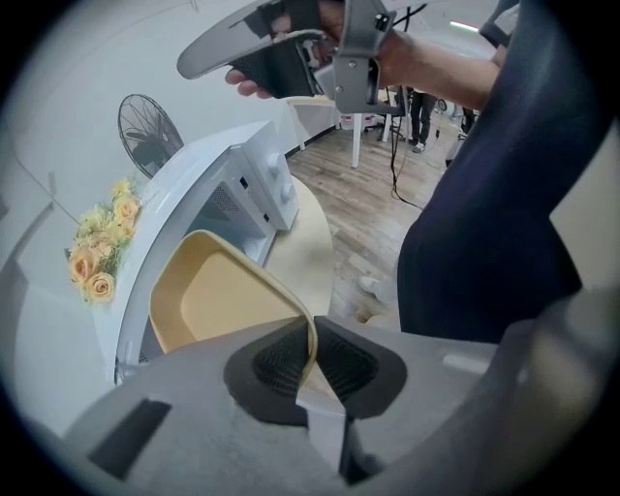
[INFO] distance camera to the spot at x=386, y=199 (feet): 4.3
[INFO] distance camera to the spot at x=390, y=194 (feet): 4.4
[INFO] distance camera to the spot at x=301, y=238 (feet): 1.3
